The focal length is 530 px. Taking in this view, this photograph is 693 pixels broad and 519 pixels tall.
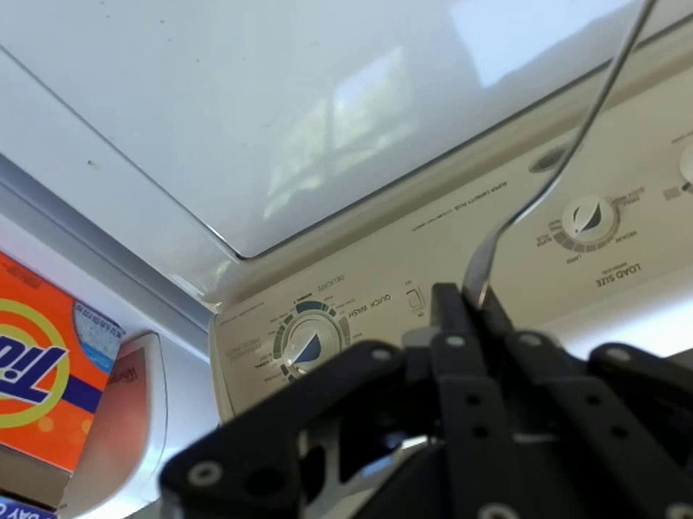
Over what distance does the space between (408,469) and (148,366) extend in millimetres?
624

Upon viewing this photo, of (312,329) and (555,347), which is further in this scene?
(312,329)

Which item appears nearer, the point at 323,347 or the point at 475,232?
the point at 475,232

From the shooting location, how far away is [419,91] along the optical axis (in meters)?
0.452

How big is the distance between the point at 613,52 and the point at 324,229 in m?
0.307

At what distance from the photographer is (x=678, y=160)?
1.351 ft

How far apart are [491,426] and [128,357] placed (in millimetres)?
652

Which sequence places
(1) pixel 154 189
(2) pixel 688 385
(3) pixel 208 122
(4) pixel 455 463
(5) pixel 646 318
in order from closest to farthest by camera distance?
(4) pixel 455 463
(2) pixel 688 385
(5) pixel 646 318
(3) pixel 208 122
(1) pixel 154 189

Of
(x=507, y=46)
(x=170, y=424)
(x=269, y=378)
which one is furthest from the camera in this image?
(x=170, y=424)

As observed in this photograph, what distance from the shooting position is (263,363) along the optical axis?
22.63 inches

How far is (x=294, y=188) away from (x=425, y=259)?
0.477 feet

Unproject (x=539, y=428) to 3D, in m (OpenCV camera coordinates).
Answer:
(0.038, 0.034, 0.104)

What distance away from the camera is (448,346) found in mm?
124

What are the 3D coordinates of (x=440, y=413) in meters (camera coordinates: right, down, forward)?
(0.017, 0.027, 0.094)

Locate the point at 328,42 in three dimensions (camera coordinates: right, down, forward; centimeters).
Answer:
(-1.4, -17.2, 42.1)

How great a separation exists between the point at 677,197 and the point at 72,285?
61.3 centimetres

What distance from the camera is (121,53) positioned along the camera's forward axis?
0.427 meters

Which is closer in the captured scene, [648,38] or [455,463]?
[455,463]

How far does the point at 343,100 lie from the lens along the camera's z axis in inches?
17.94

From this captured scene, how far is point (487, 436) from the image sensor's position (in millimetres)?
87

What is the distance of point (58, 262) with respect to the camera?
59.1cm

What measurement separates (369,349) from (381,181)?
410 millimetres

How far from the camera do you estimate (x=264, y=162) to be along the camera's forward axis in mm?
499
